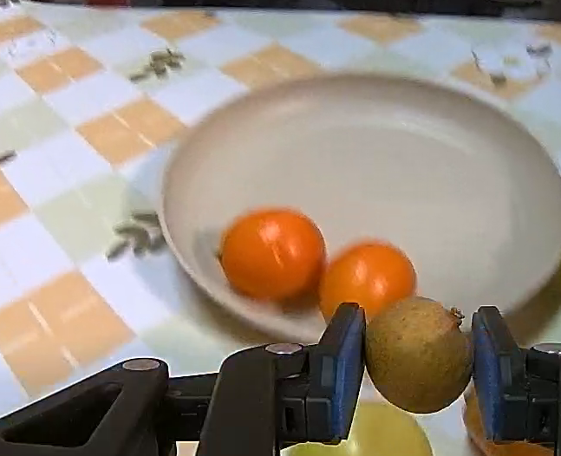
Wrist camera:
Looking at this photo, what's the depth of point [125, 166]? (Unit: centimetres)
36.2 cm.
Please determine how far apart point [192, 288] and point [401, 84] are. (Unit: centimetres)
17.3 cm.
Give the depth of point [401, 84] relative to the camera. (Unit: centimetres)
36.9 cm.
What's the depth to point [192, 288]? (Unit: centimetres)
29.5 cm.
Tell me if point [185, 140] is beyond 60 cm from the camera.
No.
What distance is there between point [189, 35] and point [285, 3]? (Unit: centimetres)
85.1 cm.
